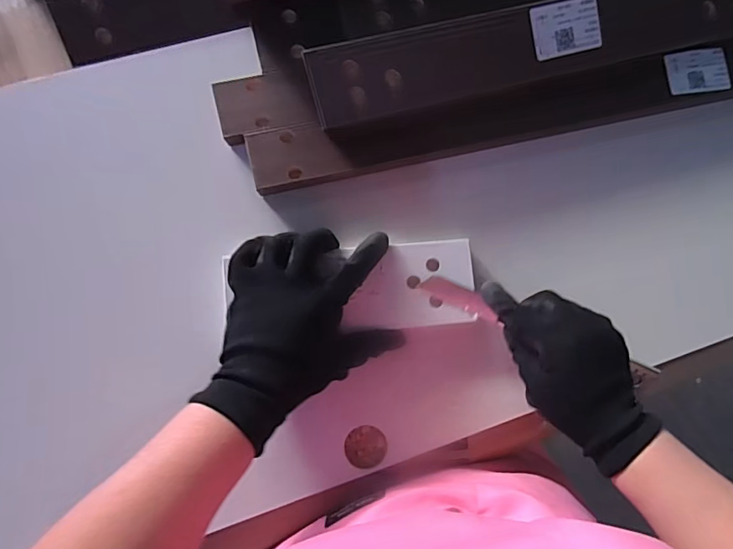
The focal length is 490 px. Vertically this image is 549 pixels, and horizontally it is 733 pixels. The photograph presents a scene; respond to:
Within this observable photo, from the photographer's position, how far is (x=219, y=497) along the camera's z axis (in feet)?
1.03

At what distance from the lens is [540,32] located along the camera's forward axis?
396 millimetres

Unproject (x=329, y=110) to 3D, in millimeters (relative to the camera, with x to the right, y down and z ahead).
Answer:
(-27, -131, 403)

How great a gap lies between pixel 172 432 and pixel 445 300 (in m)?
0.21

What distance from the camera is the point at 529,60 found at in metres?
0.40

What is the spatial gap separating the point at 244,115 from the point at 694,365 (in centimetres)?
128.1

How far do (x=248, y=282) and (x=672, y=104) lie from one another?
0.40 metres

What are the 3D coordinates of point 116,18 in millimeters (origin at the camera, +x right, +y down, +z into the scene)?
(-200, -209, 439)

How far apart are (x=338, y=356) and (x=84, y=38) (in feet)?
1.11

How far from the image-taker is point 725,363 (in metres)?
1.18

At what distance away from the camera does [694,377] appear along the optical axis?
3.808ft

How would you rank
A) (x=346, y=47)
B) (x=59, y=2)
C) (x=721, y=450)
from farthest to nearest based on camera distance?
(x=721, y=450) → (x=59, y=2) → (x=346, y=47)

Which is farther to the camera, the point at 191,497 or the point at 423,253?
the point at 423,253

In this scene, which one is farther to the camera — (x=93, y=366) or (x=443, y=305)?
(x=93, y=366)

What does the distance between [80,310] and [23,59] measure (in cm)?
32.2

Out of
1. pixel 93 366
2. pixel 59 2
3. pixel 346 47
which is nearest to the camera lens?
pixel 346 47

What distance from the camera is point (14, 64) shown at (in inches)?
18.21

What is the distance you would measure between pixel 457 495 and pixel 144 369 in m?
0.56

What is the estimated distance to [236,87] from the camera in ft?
1.40

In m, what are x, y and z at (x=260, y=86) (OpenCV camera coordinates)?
(-0.084, -0.155, 0.427)

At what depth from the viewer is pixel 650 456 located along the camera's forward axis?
1.025ft

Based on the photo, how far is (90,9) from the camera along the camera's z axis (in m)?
0.44
